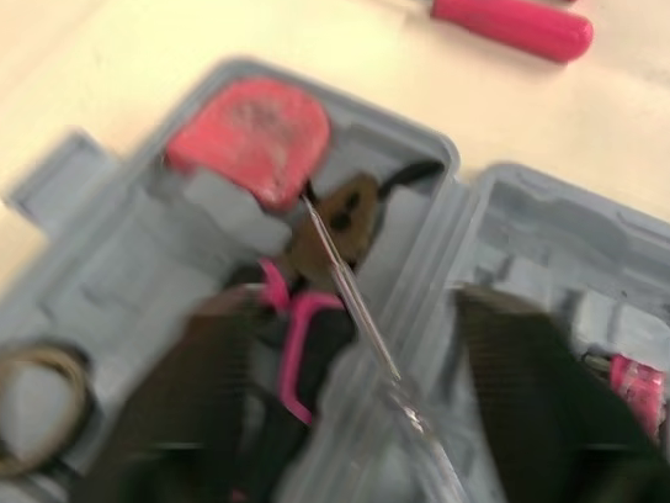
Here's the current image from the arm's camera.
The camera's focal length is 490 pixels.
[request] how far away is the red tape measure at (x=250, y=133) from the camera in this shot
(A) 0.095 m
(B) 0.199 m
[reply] B
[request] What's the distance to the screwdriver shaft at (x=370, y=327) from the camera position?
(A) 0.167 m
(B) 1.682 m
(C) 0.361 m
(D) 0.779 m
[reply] A
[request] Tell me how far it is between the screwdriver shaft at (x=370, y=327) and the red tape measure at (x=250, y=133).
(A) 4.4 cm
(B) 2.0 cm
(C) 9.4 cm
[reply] C
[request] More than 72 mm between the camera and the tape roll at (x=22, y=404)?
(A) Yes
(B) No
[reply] A
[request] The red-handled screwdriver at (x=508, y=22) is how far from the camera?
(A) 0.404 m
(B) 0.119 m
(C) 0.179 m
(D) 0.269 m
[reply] D
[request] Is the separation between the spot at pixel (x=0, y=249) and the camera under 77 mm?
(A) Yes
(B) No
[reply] B
